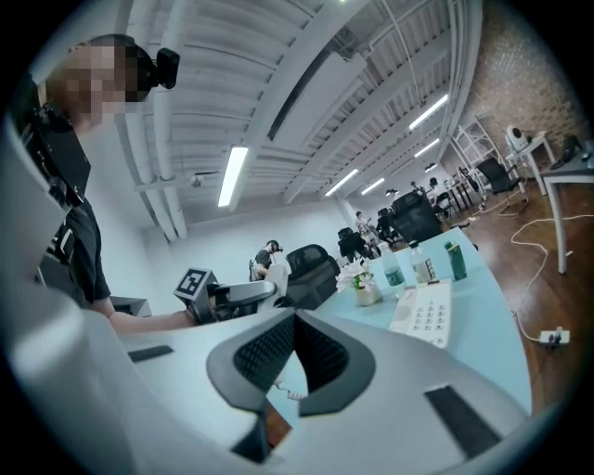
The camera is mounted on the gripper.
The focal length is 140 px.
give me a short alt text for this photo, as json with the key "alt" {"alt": "fisheye gripper view of a table with a phone, bottles and flowers in a large room with office chairs"}
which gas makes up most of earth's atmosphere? nitrogen
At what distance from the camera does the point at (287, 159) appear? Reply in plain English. It's 2.69 meters away.
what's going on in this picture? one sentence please a fisheye view from a gripper shows a light blue table with a telephone, bottles and a small flower pot, with a person wearing head-mounted gear on the left and an office-like room behind.
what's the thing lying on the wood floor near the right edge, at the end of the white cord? a white power strip
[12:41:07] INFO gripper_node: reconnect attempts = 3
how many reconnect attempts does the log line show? 3 attempts
